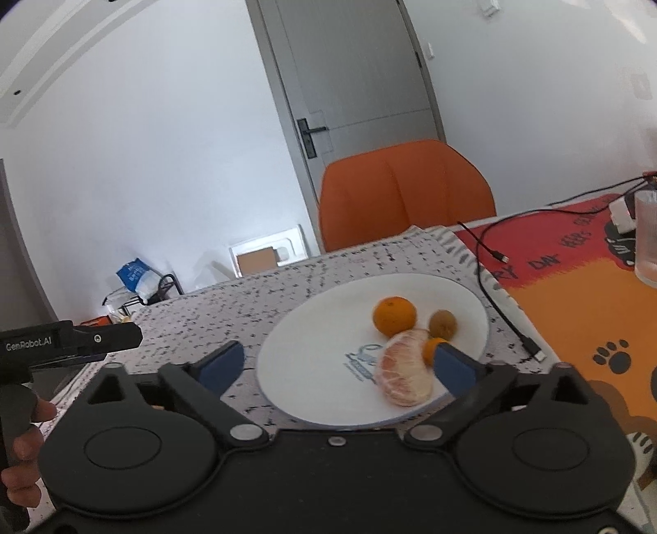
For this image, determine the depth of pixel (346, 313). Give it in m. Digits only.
0.336
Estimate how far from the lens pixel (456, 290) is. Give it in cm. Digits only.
28.2
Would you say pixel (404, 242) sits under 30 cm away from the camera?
no
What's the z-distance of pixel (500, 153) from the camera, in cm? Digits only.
106.8
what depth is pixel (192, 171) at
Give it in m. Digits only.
1.656
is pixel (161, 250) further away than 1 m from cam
yes
